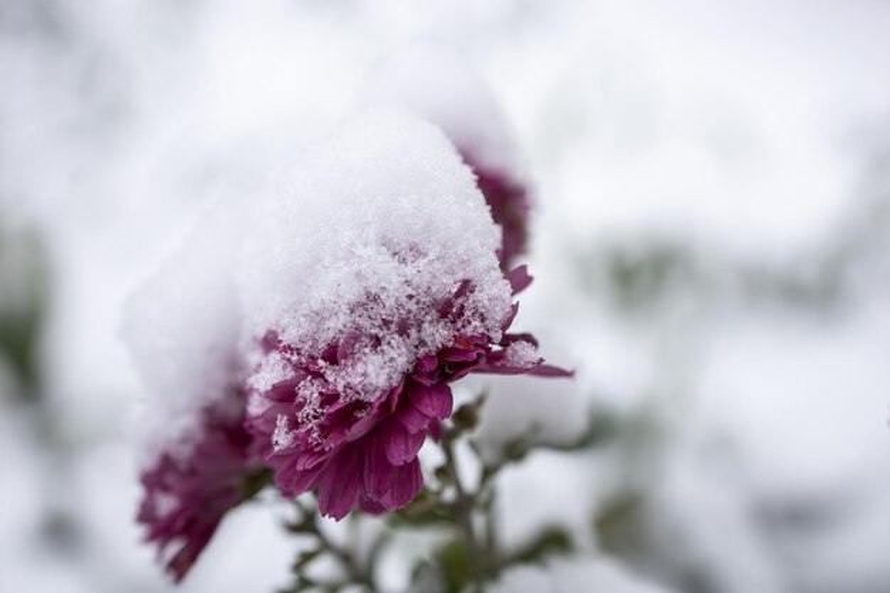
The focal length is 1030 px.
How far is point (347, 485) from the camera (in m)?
0.182
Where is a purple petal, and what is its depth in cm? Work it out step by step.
Pixel: (340, 484)
Edges: (330, 516), (351, 447)
Apparent size = sqrt((351 - 330)**2 + (516 - 447)**2) = 72 px
Physical size ~ 1.3 cm
Distance from the camera = focal length * physical size / apparent size = 1030 * 1.3 / 72 = 18.6 cm
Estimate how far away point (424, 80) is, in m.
0.246
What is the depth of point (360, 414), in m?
0.181
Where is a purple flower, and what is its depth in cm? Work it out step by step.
Pixel: (378, 423)
Edges: (267, 462), (526, 334)
Apparent size = sqrt((526 - 267)**2 + (462 - 334)**2) = 289 px
Physical size ~ 5.1 cm
Distance from the camera = focal length * physical size / apparent size = 1030 * 5.1 / 289 = 18.2 cm
